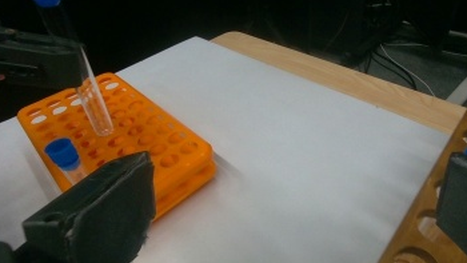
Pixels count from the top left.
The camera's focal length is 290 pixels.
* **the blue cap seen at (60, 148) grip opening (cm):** 2.2
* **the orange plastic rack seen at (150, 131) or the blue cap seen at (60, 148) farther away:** orange plastic rack
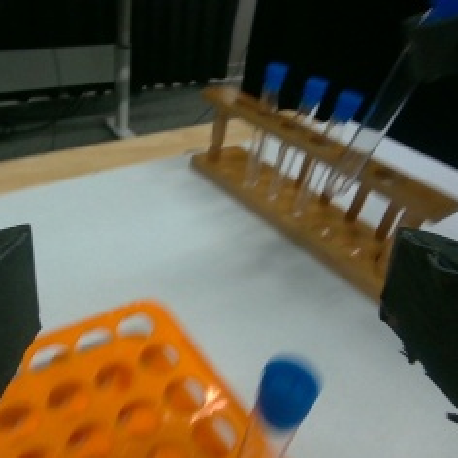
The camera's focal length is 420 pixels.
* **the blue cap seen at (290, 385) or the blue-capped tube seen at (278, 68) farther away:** blue-capped tube
